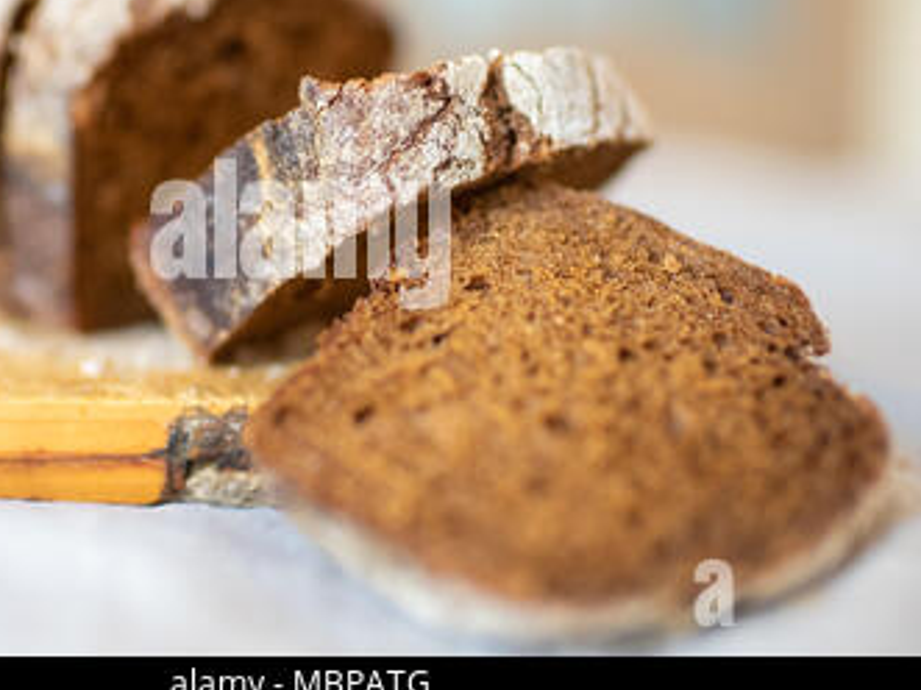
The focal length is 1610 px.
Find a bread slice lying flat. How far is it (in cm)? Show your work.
Pixel: (577, 429)
Endpoints: (249, 424), (883, 429)
Size in pixels = sqrt((883 - 249)^2 + (429 - 424)^2) = 634 px
True size ≈ 10.1 cm
Distance = focal length * true size / size in pixels = 1610 * 10.1 / 634 = 25.6 cm
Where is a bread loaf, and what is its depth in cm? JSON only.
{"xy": [20, 76], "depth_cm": 38.6}
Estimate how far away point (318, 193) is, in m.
0.294
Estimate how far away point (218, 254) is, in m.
0.315
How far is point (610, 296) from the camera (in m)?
0.283
